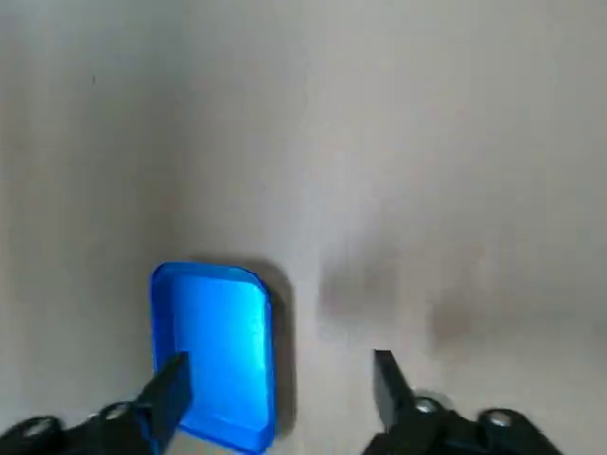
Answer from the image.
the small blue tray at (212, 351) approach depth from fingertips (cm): 6.4
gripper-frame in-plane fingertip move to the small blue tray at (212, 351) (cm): 4.7 to the left, 2.7 down
